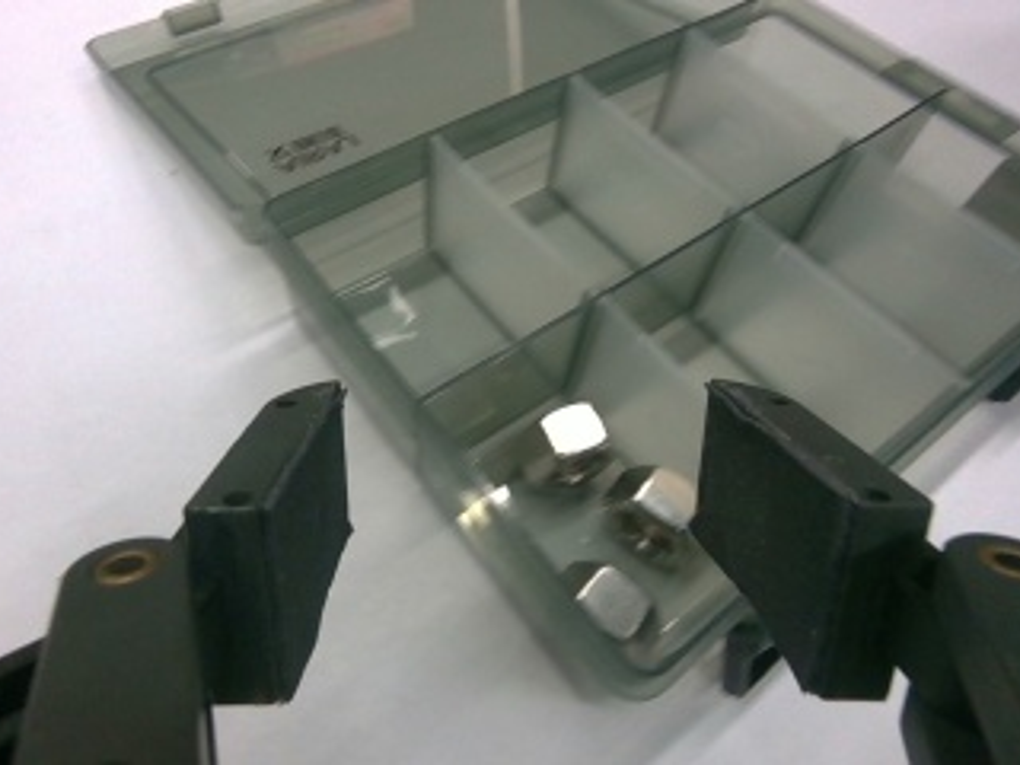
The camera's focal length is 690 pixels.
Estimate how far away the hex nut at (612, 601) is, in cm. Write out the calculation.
Actual size ≈ 1.8 cm
Edge pixels: (576, 565), (639, 628)
Size in the image = √((639 − 576)² + (628 − 565)²) = 89 px
Distance from the camera = focal length × actual size ÷ size in the image = 690 × 1.8 ÷ 89 = 14.0 cm
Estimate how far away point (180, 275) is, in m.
0.202
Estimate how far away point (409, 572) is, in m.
0.160
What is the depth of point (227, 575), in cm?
6.6
